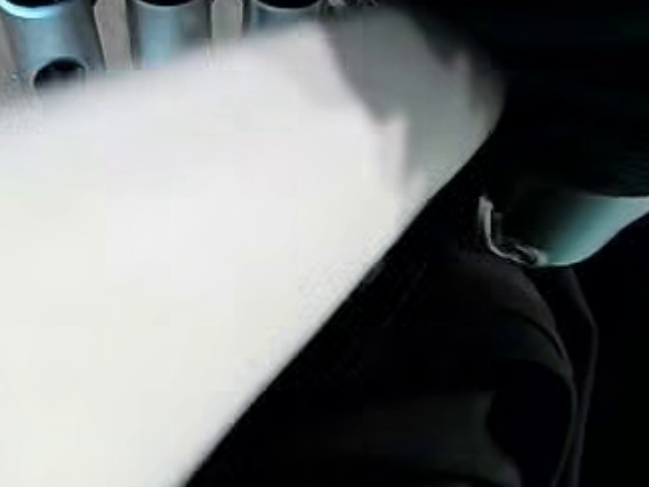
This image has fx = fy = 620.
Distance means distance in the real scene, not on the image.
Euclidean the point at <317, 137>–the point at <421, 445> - 4.7 centimetres
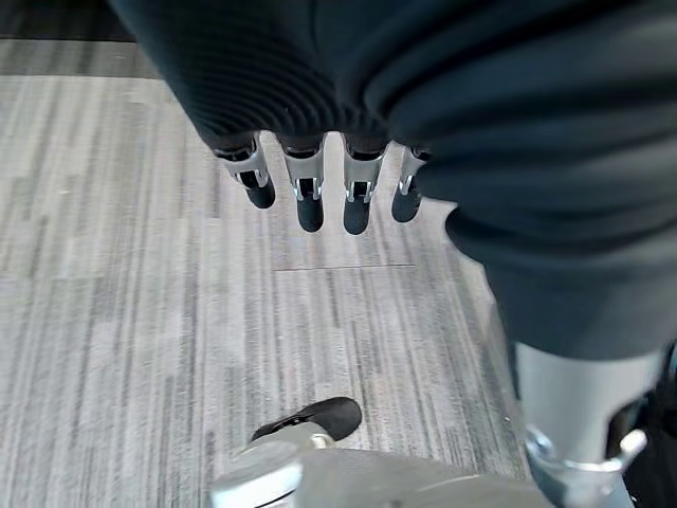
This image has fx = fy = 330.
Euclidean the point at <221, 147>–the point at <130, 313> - 59.9 centimetres
